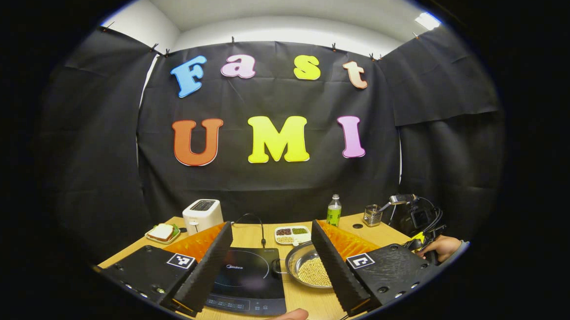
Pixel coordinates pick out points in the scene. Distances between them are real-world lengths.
Work out how far pixel (269, 153) is from pixel (248, 78). 55.8 cm
camera to pixel (317, 186) distance pls 86.7 cm
Depth reading at pixel (248, 78)? 83.6 cm
depth from camera for pixel (269, 153) 84.9 cm
What's the camera depth reading for pixel (176, 110)? 74.8 cm
At what distance from the camera does pixel (338, 68) appear? 91.4 cm
Straight-line distance, pixel (317, 186) to pixel (176, 110)? 99.4 cm
Give me the range from the camera to pixel (182, 184). 74.3 cm
